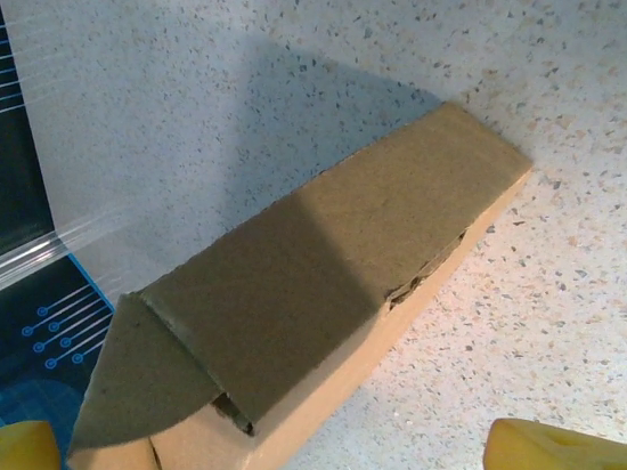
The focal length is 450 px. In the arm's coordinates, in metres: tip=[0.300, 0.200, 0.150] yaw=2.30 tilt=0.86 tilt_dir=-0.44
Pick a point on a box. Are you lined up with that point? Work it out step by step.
Box: at (230, 358)
Where the gripper would land, going straight down: (292, 424)
Error right in the picture: about -0.017 m
Error up in the picture: about 0.009 m
Picture right, in the arm's axes = (cos(yaw), sin(yaw)) = (cos(2.30), sin(2.30)) = (-0.666, 0.746)
Picture up, in the arm's axes = (-sin(yaw), cos(yaw)) = (-0.746, -0.666)
Move = error right * picture right + error up * picture up = -0.017 * (-0.666, 0.746) + 0.009 * (-0.746, -0.666) = (0.005, -0.019) m
Target = tip + move = (0.300, 0.200) + (0.005, -0.019) = (0.305, 0.181) m
Length of the move = sqrt(0.005^2 + (-0.019)^2) = 0.01965 m
Lined up (within 0.02 m)? 0.01965 < 0.02, so yes
